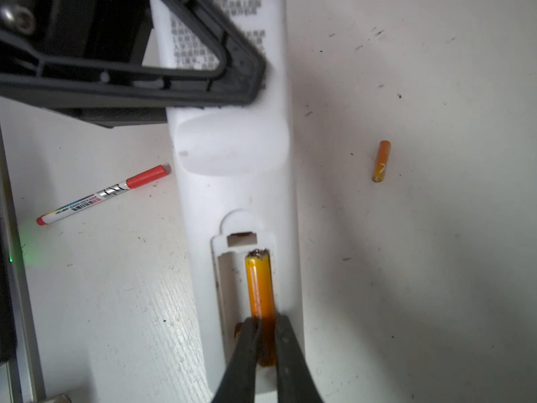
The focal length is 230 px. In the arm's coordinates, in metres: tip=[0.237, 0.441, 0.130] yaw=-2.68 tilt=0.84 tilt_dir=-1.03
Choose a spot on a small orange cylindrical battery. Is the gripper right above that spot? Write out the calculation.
Small orange cylindrical battery: pixel (259, 289)
Where the gripper would land: (264, 327)
Offset right in the picture ≈ 0.000 m
Offset up in the picture ≈ 0.013 m
Picture right, in the arm's axes = (cos(yaw), sin(yaw)) = (cos(-2.68), sin(-2.68)) = (-0.895, -0.445)
Picture up, in the arm's axes = (-sin(yaw), cos(yaw)) = (0.445, -0.895)
Move = offset right · picture right + offset up · picture up = 0.000 · (-0.895, -0.445) + 0.013 · (0.445, -0.895) = (0.006, -0.012) m
New position = tip + move = (0.237, 0.441) + (0.006, -0.012) = (0.243, 0.429) m
Distance to move = √(0.006² + (-0.012)²) = 0.013 m
Lined up (within 0.02 m)? 0.013 < 0.02, so yes
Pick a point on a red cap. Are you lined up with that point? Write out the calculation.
Red cap: pixel (147, 177)
Where the gripper would land: (264, 327)
Offset right in the picture ≈ -0.136 m
Offset up in the picture ≈ 0.124 m
Picture right, in the arm's axes = (cos(yaw), sin(yaw)) = (cos(-2.68), sin(-2.68)) = (-0.895, -0.445)
Picture up, in the arm's axes = (-sin(yaw), cos(yaw)) = (0.445, -0.895)
Move = offset right · picture right + offset up · picture up = -0.136 · (-0.895, -0.445) + 0.124 · (0.445, -0.895) = (0.177, -0.050) m
New position = tip + move = (0.237, 0.441) + (0.177, -0.050) = (0.414, 0.391) m
Distance to move = √(0.177² + (-0.050)²) = 0.184 m
Lined up (within 0.02 m)? 0.184 ≥ 0.02, so no
